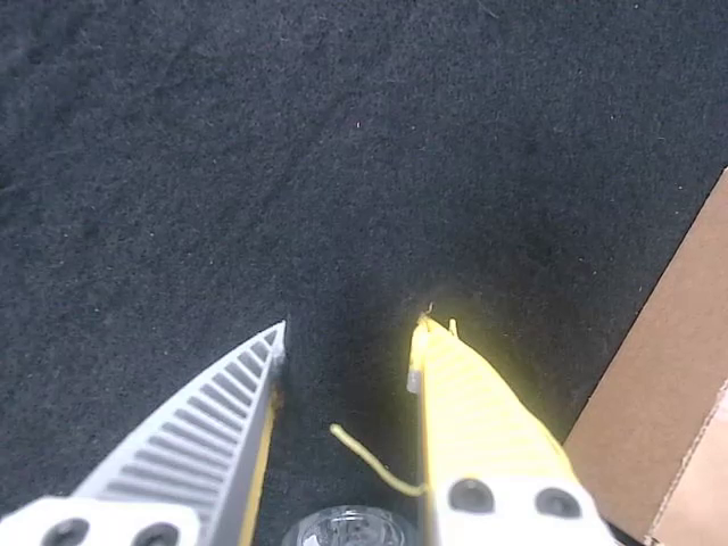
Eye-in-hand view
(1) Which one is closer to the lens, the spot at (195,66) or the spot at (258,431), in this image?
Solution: The spot at (258,431).
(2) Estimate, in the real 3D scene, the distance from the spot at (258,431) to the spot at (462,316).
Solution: 8.9 cm.
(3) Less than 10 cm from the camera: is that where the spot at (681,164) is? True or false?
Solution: False.
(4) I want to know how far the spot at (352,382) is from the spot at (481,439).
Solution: 7.6 cm.
